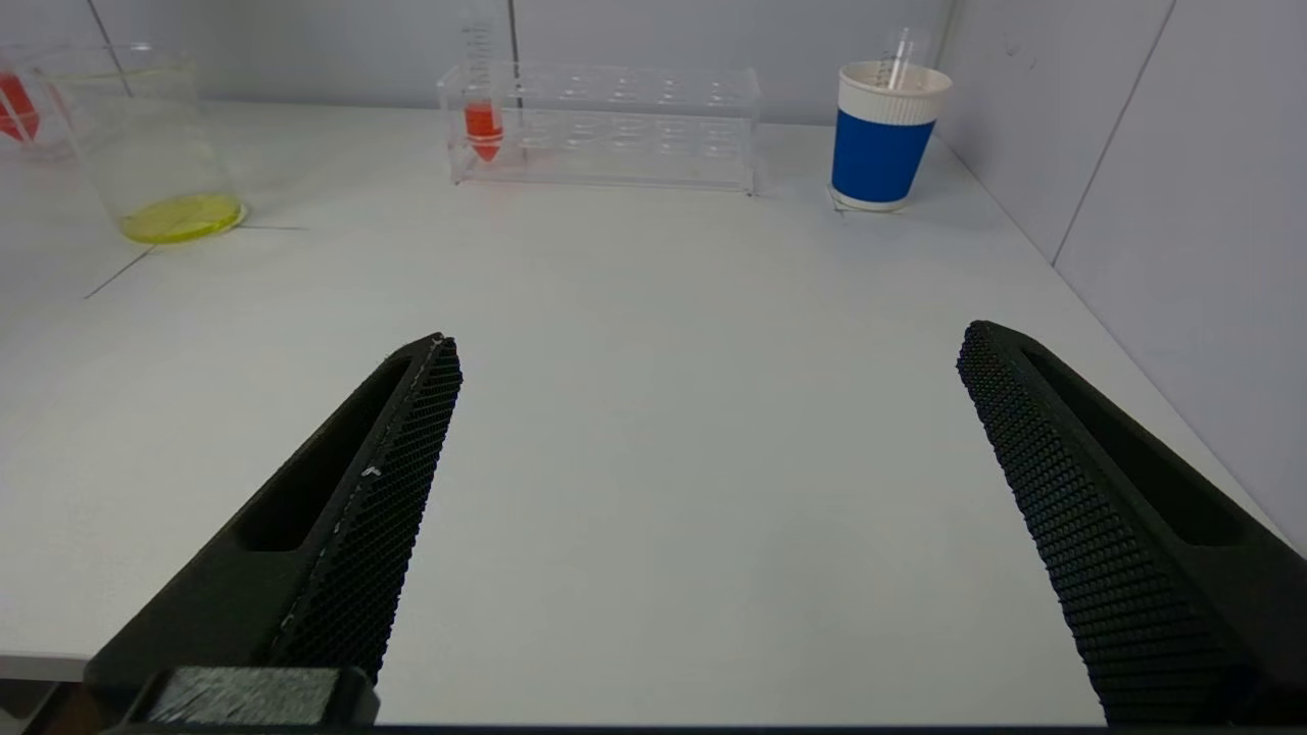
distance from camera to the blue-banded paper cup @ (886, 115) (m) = 0.45
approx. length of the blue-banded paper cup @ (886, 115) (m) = 0.09
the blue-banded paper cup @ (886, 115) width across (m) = 0.06
